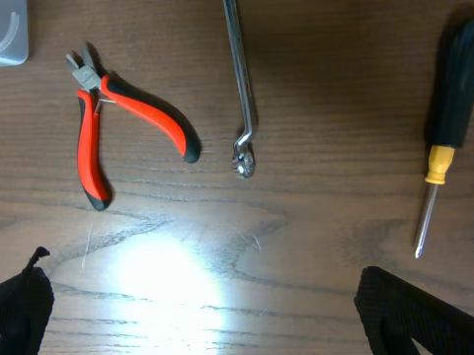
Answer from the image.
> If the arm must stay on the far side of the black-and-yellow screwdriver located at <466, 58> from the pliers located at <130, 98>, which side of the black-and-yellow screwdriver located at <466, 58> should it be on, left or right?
right
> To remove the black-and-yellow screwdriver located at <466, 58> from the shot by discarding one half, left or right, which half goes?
right
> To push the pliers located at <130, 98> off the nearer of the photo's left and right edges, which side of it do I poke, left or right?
right
